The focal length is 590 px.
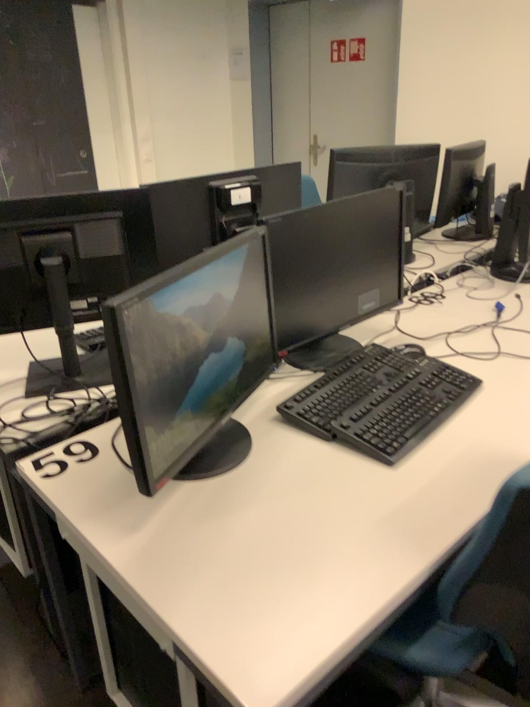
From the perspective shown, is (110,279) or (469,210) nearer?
(110,279)

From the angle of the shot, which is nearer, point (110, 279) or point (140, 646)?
point (140, 646)

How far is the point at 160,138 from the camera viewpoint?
442cm

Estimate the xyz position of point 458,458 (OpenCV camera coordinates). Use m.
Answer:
(0.41, 0.24, 1.23)

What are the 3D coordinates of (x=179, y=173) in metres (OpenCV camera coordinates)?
(-0.68, -1.37, 4.69)

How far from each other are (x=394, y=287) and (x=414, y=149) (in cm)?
110

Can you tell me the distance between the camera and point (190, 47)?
14.4ft

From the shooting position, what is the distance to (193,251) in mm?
1749

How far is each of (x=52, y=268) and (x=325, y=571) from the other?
1.02 metres

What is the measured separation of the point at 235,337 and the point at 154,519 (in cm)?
42

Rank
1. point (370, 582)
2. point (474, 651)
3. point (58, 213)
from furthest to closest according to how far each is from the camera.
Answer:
1. point (58, 213)
2. point (474, 651)
3. point (370, 582)

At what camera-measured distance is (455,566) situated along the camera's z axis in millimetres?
936

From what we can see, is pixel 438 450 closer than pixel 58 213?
Yes

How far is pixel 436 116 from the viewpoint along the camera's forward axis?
3.50m

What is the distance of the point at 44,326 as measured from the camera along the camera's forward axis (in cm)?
158

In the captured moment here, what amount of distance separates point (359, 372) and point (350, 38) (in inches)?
129

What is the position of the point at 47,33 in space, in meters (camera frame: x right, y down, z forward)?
(-1.39, -2.01, 3.77)

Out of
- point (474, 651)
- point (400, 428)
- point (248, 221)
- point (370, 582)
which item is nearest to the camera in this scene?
point (370, 582)

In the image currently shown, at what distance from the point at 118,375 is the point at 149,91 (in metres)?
3.85

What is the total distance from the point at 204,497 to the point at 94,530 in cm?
21

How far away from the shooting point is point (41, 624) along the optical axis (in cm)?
177

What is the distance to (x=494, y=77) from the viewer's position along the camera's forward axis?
3.18m

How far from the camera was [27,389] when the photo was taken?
1.57 m
